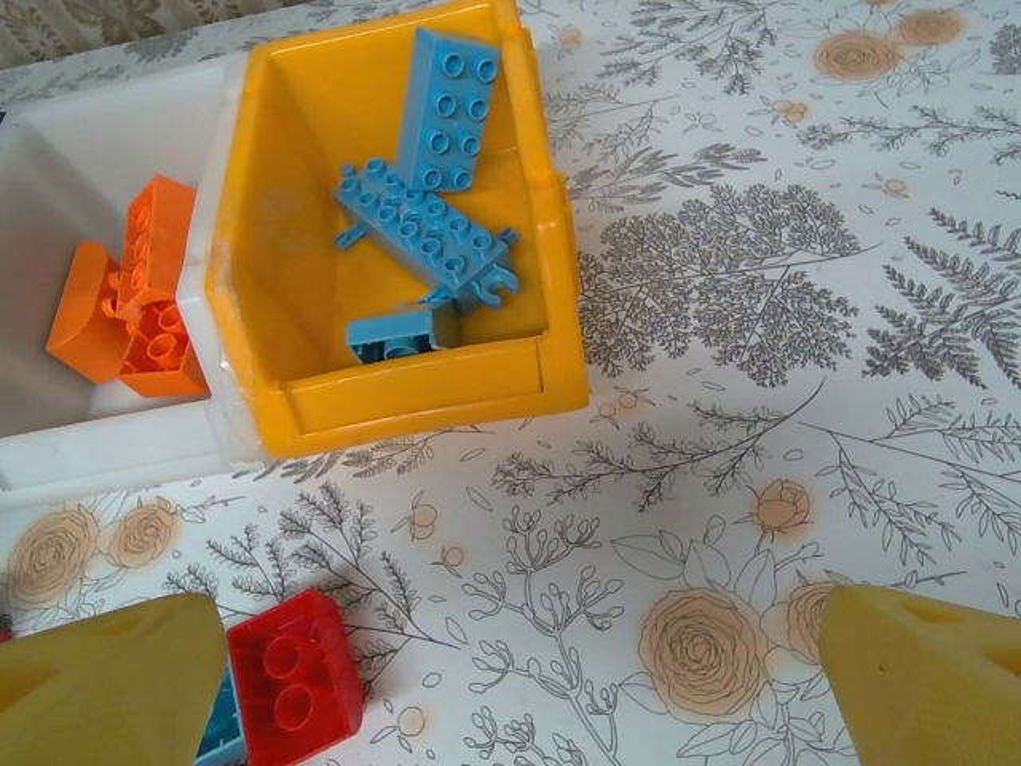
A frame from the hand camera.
Input: Is the small blue lego near (x=452, y=78) too wide to fit between gripper fingers opened all the way to 2.1 in?
A) No
B) Yes
Output: A) No
Input: In comparison to the yellow bin near (x=324, y=94), how is the red lego near (x=299, y=687) placed relative to the camera: farther or closer?
A) farther
B) closer
Output: B) closer
Input: quick one: in the image, would the red lego near (x=299, y=687) go down or up to get to the yellow bin near (x=324, y=94)?
A) down
B) up
Output: B) up
Input: To get to the yellow bin near (x=324, y=94), must the small orange plastic brick near (x=86, y=342) move right or left in the picture?
A) right
B) left
Output: A) right
Input: The red lego near (x=299, y=687): which way does the small orange plastic brick near (x=86, y=342) have to move to get there, right or left?
A) right
B) left
Output: A) right
